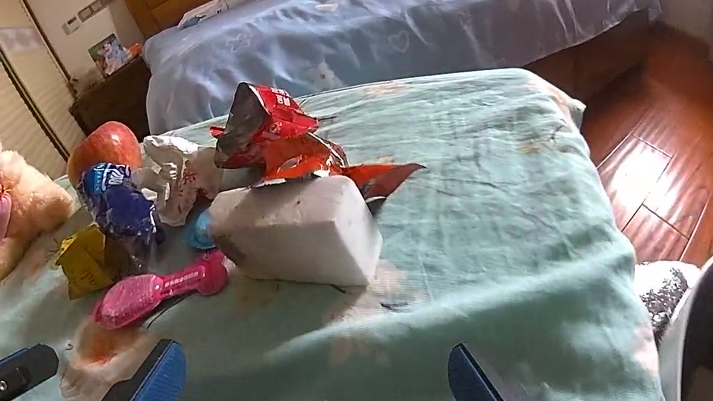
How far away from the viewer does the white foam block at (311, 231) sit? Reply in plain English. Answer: The camera depth at the white foam block at (311, 231) is 14.7 cm.
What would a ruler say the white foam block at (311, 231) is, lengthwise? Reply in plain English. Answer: Physically, the white foam block at (311, 231) is about 8.3 cm in length.
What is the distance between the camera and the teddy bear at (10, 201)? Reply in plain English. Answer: The teddy bear at (10, 201) appears at a camera distance of 35.4 cm.
